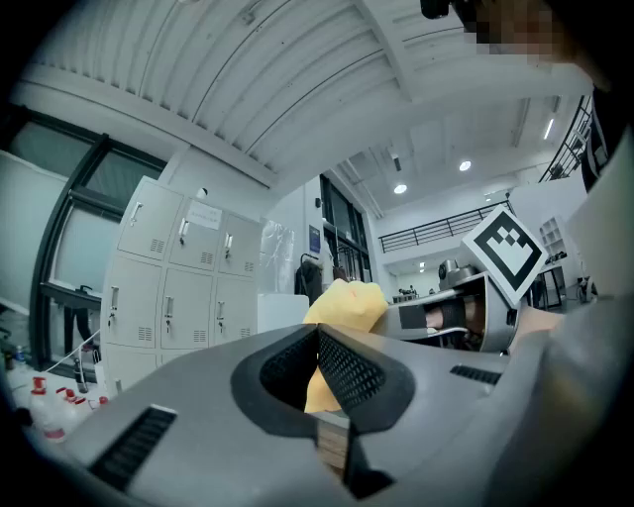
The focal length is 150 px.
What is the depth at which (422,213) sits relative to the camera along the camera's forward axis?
18.107ft

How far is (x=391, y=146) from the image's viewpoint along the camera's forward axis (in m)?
3.76

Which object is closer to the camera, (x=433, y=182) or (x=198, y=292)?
(x=198, y=292)

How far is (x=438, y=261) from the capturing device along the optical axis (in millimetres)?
5949

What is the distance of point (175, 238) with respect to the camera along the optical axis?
675 millimetres

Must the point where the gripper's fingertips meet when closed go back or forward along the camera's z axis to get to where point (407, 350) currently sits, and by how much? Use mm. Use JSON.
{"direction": "back", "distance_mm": 44}

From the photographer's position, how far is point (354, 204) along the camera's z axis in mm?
5562

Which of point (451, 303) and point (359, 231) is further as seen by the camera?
point (359, 231)

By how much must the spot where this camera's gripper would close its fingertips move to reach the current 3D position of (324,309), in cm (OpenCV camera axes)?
(0.1, 0.7, 3.6)

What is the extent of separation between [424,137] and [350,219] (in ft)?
12.64

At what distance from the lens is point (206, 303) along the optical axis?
0.74 m

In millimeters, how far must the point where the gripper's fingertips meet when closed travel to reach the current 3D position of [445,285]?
149

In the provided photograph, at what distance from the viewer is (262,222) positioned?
4.273ft

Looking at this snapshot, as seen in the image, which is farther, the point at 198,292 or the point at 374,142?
the point at 374,142

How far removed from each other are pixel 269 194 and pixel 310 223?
862mm

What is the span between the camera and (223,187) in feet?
4.68

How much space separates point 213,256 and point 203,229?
19.0 centimetres

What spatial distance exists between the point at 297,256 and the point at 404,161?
206.81 inches

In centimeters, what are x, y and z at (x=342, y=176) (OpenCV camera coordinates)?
(85.9, -239.3, 450.2)

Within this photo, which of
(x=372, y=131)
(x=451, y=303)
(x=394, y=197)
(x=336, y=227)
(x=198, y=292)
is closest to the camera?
(x=451, y=303)

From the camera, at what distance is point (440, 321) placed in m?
0.10

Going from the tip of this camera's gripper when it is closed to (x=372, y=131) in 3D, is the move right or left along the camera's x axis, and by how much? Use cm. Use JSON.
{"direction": "right", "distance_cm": 54.7}

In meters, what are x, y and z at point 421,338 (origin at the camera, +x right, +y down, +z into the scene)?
(0.093, 0.077, 0.105)

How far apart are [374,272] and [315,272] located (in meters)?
4.29

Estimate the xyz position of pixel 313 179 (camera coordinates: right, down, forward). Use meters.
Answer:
(-0.044, -1.514, 3.005)

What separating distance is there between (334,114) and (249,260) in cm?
157.0

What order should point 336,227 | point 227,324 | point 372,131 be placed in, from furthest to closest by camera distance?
point 336,227
point 372,131
point 227,324
